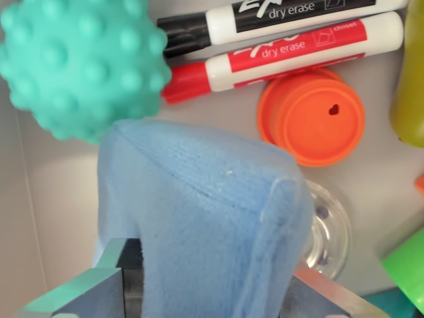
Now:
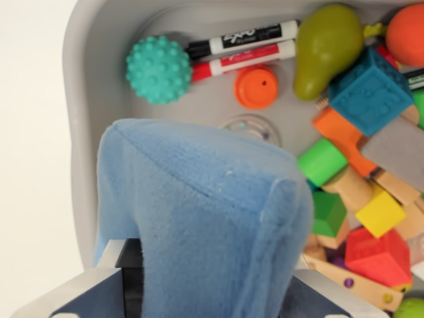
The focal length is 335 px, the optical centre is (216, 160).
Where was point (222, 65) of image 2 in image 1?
[235, 68]
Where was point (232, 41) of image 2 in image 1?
[258, 13]
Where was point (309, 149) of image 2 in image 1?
[406, 236]
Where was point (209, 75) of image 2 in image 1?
[205, 90]
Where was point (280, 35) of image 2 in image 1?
[371, 1]
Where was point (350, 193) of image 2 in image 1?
out of view
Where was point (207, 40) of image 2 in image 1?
[202, 13]
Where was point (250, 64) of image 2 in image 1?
[297, 66]
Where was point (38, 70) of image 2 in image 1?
out of view
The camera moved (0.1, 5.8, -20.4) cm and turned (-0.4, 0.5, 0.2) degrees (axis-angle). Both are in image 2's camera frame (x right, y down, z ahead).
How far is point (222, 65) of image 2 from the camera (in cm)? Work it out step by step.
Match in image 1: (235, 68)
Lens distortion: small
Without the rotation = (235, 68) rotated by (0.4, -0.5, -0.2) degrees = (232, 65)
Parallax in x = 232 - 222 = 10 px
Pixels from centre = 232 - 216 = 16 px
Depth = (focal length × move right - pixels from centre × move ahead) / parallax = (335 × 0.1 - 16 × (-20.4)) / 10 = (33.5 - (-326.4)) / 10 = 359.9 / 10 = 36.0 cm
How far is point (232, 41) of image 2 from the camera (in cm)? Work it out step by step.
Match in image 1: (258, 13)
Lens distortion: small
Without the rotation = (258, 13) rotated by (0.4, -0.5, -0.2) degrees = (255, 10)
Parallax in y = 10 - 41 = -31 px
Pixels from centre = 10 - 160 = -150 px
Depth = (focal length × move down - pixels from centre × move ahead) / parallax = (335 × 5.8 - (-150) × (-20.4)) / (-31) = (1943 - 3060) / (-31) = -1117 / (-31) = 36.0 cm
